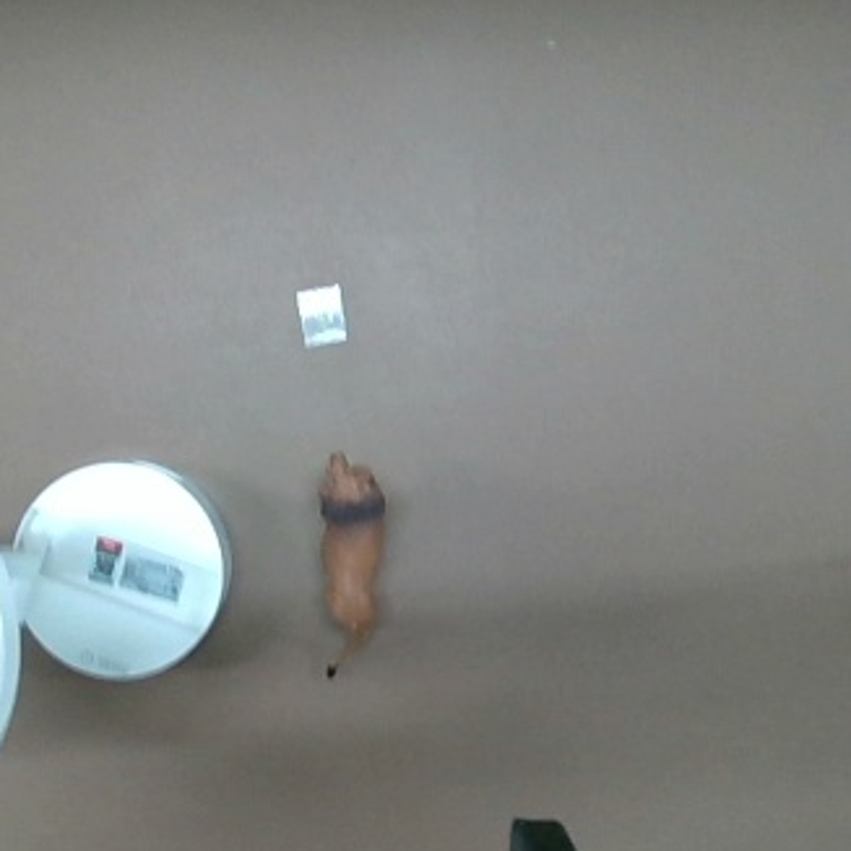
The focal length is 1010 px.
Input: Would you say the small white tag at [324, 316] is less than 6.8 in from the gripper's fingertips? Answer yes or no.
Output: no
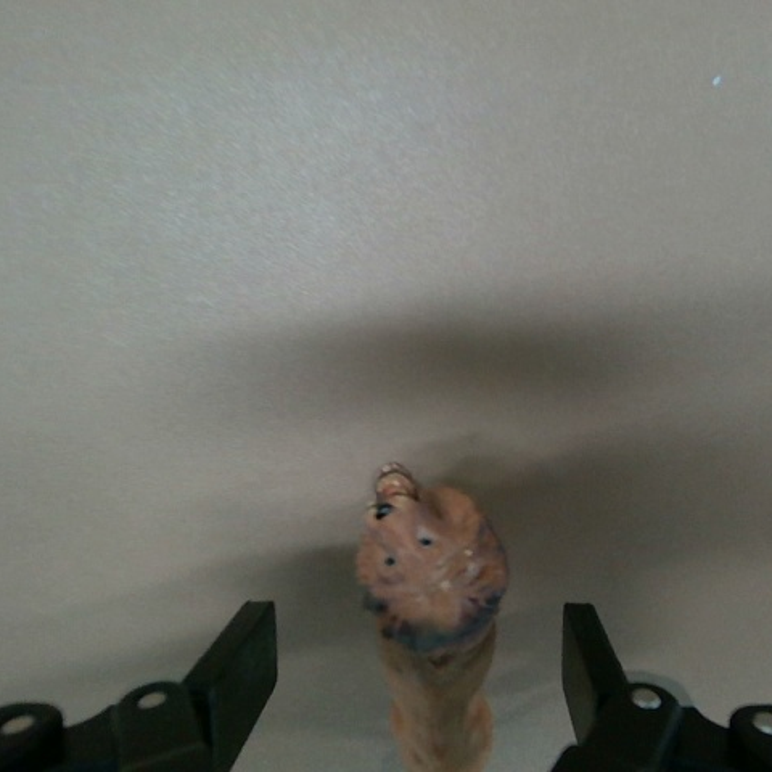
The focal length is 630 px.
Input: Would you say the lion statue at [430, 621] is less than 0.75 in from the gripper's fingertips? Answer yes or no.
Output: no
